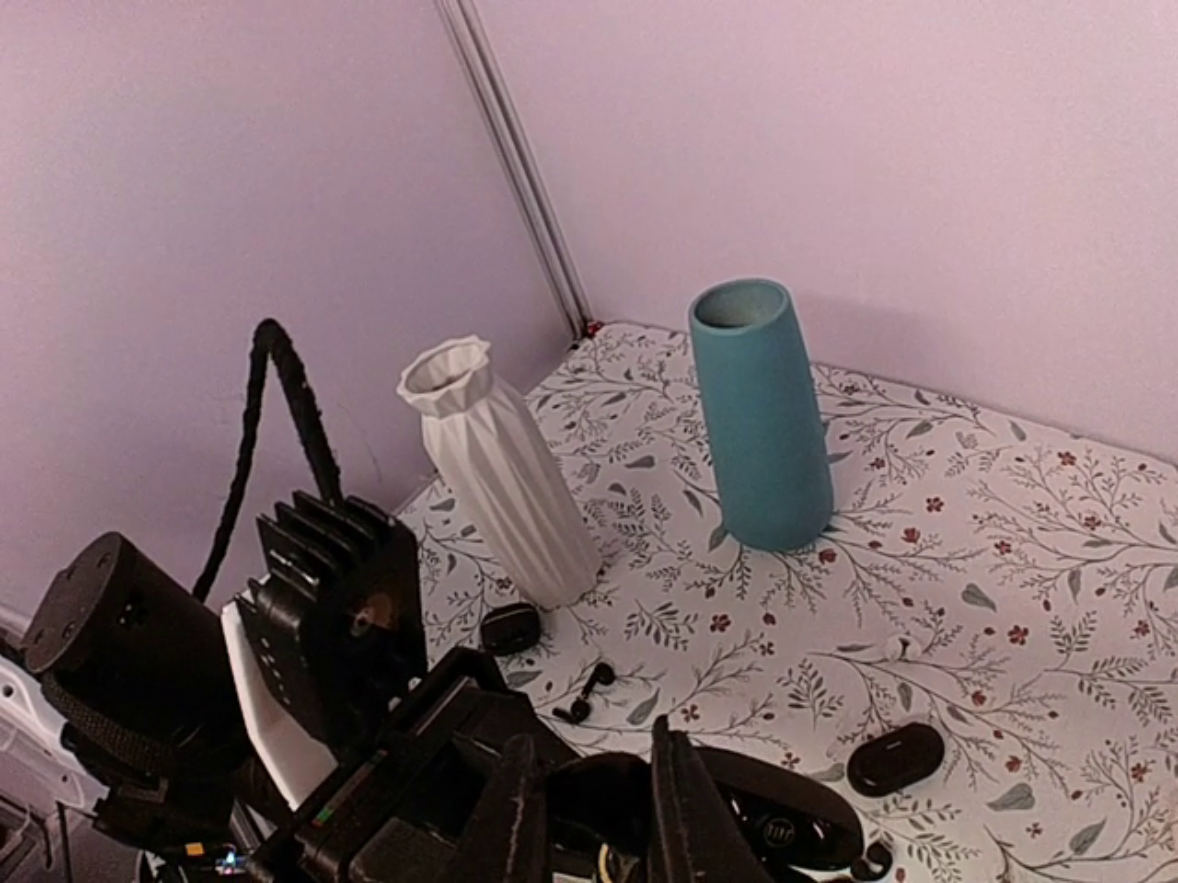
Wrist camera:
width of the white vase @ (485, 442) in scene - 7.4 centimeters
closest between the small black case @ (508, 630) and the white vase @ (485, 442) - the white vase
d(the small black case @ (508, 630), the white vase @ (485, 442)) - 18.3 centimeters
